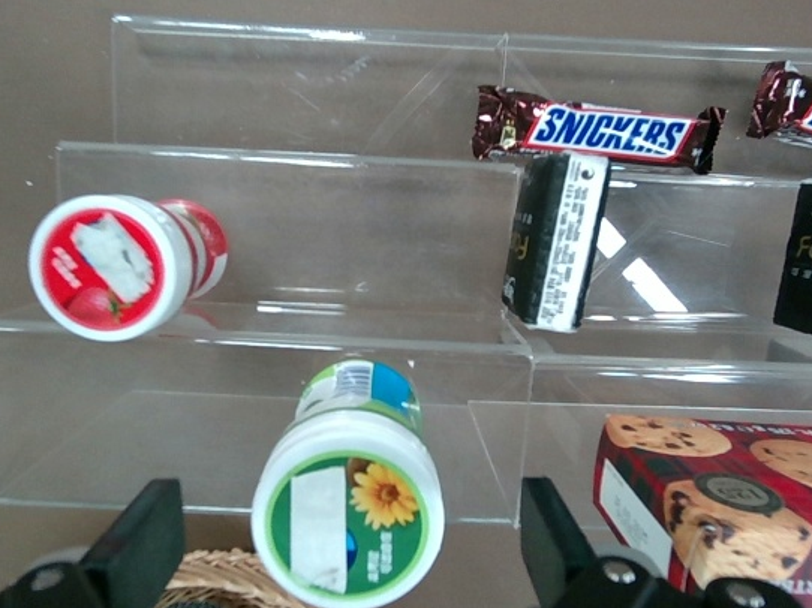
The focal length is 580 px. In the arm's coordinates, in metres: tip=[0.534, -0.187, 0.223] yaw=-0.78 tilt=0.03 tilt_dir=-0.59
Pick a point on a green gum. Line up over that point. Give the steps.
Green gum: pixel (351, 512)
Going straight down, the gripper lands at: (354, 478)
Offset right in the image ≈ -0.001 m
Offset up in the image ≈ -0.010 m
Image right, in the arm's axes = (cos(yaw), sin(yaw)) = (cos(-0.78), sin(-0.78)) = (0.711, -0.703)
Image up, in the arm's axes = (-sin(yaw), cos(yaw)) = (0.703, 0.711)
Move = offset right × image right + offset up × image up = -0.001 × (0.711, -0.703) + (-0.010) × (0.703, 0.711) = (-0.008, -0.006) m
Target = tip + move = (0.534, -0.187) + (-0.008, -0.006) = (0.526, -0.193) m
Distance to move = √((-0.008)² + (-0.006)²) = 0.010 m
Lined up before the move (within 0.02 m)? 0.010 < 0.02, so yes
